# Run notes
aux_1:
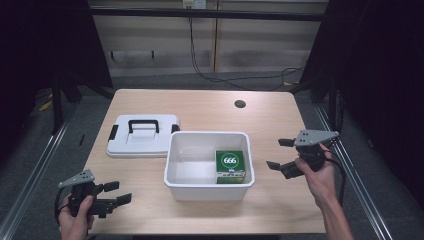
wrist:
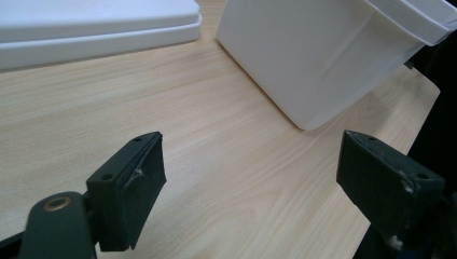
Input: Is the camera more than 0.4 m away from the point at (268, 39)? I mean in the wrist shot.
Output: No
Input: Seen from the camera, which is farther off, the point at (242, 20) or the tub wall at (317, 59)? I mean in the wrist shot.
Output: The point at (242, 20)
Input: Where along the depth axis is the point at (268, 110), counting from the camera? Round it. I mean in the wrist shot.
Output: ~0.26 m
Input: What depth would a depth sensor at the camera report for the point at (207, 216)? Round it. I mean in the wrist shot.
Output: ~0.17 m
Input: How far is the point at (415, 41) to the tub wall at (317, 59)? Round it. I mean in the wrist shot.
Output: ~0.07 m
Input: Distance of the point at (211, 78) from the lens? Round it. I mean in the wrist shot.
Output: ~0.26 m
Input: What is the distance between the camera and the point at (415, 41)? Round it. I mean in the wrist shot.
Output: ~0.17 m
